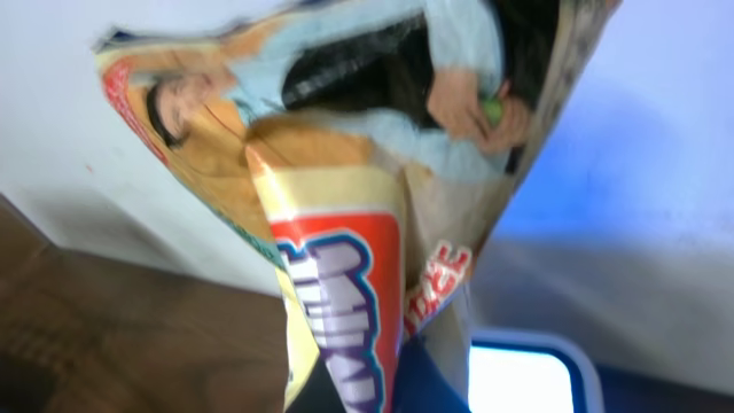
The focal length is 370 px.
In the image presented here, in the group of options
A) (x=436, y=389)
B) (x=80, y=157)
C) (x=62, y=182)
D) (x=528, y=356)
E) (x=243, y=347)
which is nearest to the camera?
(x=436, y=389)

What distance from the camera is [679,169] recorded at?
169 mm

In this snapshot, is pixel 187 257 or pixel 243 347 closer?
pixel 243 347

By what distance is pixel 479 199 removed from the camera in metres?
0.080

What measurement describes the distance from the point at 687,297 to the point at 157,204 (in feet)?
1.518

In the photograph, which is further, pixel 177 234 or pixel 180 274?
pixel 180 274

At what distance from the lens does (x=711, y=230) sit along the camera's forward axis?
17.9 centimetres

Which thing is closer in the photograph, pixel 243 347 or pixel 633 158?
pixel 633 158

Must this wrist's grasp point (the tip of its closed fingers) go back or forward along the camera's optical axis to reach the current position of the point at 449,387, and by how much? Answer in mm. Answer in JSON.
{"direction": "back", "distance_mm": 35}

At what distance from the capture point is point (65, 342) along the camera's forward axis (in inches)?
18.18

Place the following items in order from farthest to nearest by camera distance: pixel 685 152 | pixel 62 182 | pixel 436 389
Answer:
pixel 62 182
pixel 685 152
pixel 436 389

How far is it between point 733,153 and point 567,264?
9.7cm

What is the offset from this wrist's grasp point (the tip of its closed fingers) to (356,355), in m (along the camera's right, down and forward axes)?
(-0.001, -0.008, -0.029)

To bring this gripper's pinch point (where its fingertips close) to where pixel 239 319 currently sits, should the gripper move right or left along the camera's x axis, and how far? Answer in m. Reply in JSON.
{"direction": "left", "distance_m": 0.137}

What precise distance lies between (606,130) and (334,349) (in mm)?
171

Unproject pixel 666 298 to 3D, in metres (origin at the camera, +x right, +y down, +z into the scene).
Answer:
(0.176, 0.055, 0.214)

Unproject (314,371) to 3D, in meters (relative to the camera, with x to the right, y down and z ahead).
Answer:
(-0.009, 0.029, 0.065)

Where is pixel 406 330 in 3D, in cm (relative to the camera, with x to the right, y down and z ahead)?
(0.9, 2.7, 7.9)

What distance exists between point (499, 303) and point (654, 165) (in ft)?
0.467

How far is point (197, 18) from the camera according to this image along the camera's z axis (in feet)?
0.783

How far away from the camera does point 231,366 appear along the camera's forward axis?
0.364 m

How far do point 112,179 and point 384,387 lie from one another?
1.508 ft

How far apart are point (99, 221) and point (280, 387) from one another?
0.373 meters

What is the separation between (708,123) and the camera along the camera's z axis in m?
0.155

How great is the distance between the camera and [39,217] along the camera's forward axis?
0.613 meters

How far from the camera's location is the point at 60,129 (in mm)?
397

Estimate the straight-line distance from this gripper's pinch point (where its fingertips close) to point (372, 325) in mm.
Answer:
31
